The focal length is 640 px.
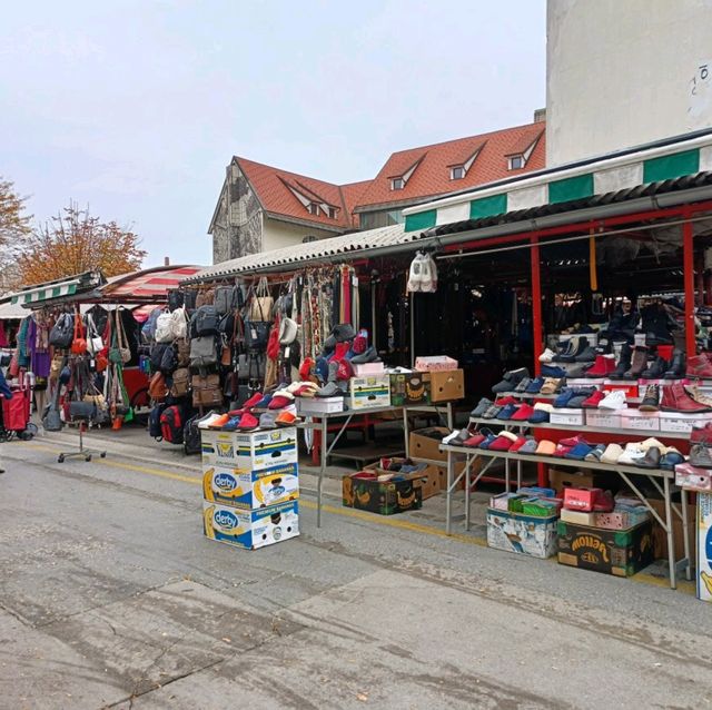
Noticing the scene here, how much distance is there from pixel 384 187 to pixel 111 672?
37052mm

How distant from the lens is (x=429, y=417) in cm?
974

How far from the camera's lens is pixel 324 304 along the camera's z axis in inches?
339

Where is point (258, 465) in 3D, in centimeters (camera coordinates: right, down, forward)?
(-77, 88, 507)

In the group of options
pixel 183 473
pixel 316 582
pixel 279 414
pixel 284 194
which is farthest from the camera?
pixel 284 194

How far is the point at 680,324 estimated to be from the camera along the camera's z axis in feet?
20.1

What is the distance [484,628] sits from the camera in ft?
12.1

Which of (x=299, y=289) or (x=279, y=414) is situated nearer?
(x=279, y=414)

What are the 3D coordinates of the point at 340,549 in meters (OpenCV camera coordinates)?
(-0.12, 1.56, 5.16)

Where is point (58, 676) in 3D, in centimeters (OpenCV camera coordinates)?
(-150, 162, 323)

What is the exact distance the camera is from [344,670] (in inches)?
127

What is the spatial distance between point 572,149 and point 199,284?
20.9 feet

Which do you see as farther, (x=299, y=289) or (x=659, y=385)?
(x=299, y=289)

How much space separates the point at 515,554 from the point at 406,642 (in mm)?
1680

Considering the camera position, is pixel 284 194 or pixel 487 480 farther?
pixel 284 194

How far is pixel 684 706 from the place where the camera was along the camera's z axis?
113 inches

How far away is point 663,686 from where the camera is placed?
9.93ft

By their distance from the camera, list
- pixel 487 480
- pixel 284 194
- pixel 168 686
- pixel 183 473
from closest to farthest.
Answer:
1. pixel 168 686
2. pixel 487 480
3. pixel 183 473
4. pixel 284 194

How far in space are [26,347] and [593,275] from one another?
36.6 ft

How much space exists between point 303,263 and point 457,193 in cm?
293

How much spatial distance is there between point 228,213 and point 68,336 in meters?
30.6

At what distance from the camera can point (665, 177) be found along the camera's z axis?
182 inches

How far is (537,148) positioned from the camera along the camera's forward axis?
3328 cm
